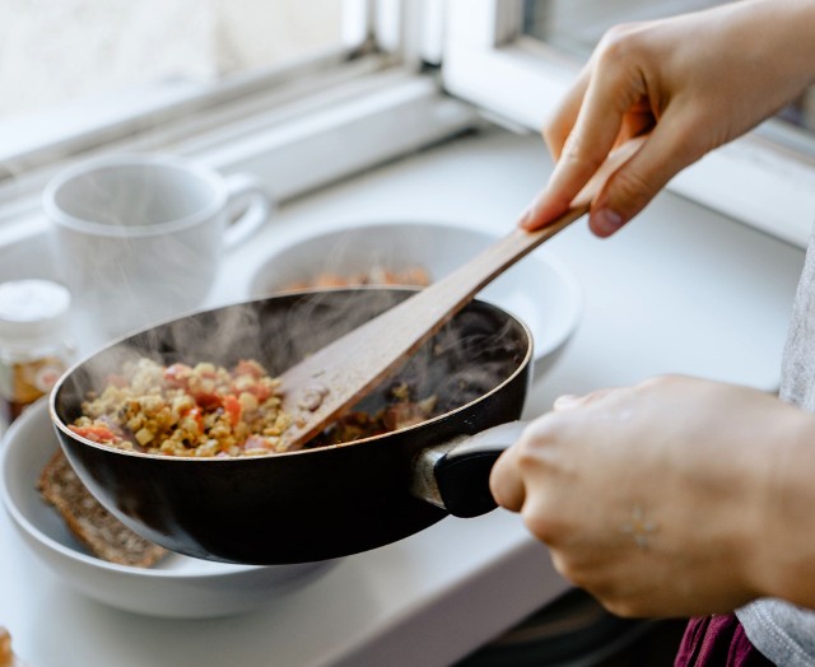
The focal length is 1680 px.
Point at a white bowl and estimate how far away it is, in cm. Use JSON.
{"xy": [438, 256], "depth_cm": 98.1}
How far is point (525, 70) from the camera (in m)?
1.08
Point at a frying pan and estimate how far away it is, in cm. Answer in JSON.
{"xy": [317, 475], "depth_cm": 65.7}
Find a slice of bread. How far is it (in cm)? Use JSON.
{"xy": [93, 518], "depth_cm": 78.7}
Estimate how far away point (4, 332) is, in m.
0.82
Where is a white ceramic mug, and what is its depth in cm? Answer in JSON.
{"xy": [147, 233], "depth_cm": 86.4}
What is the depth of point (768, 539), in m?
0.57
